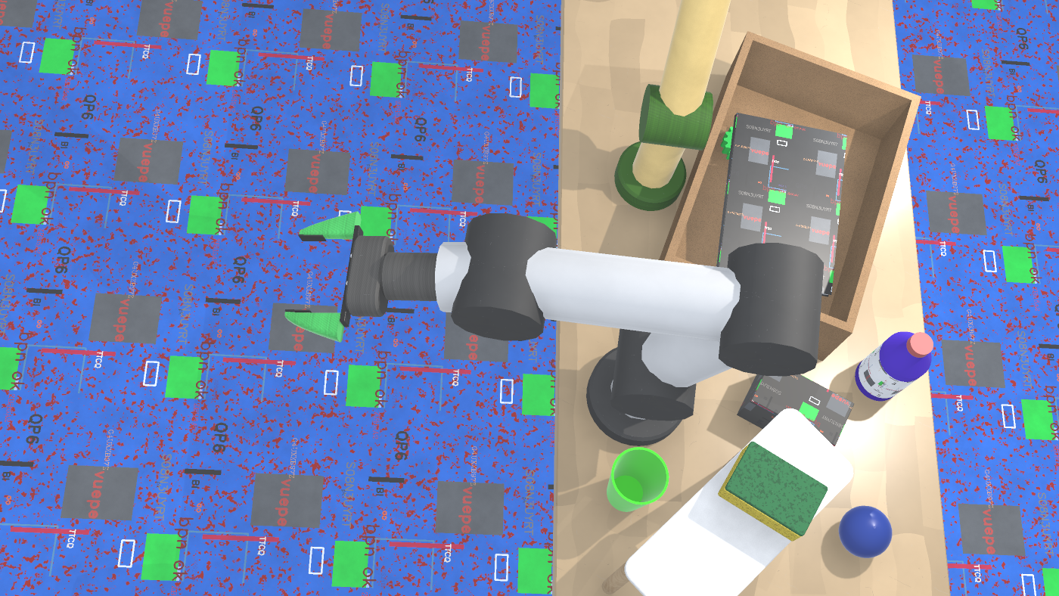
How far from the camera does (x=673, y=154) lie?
5.368 feet

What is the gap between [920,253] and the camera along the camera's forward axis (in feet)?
8.663

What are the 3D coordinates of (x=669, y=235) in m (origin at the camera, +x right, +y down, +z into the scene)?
(0.193, -0.086, 1.693)

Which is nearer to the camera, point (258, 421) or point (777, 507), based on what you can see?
point (777, 507)

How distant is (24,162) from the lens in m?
2.507

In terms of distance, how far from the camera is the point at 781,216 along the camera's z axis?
169.9 centimetres

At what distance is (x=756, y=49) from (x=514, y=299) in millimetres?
657

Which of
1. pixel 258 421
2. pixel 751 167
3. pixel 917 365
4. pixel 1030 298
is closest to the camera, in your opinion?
pixel 917 365

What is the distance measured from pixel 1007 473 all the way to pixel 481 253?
1.587 meters

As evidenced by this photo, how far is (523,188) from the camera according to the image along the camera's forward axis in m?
2.600

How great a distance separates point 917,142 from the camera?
2.738 metres

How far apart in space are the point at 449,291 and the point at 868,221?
2.176ft

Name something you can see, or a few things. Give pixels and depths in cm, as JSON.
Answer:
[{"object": "ball", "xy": [865, 532], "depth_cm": 155.6}, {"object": "book", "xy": [783, 189], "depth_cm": 170.8}]

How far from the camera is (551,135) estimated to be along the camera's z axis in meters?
2.651

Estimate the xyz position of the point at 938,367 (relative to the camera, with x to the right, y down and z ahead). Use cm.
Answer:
(84.8, 14.5, 255.1)

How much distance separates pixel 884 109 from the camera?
1765mm

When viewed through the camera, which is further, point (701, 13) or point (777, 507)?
point (701, 13)

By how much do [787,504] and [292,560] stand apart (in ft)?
3.989
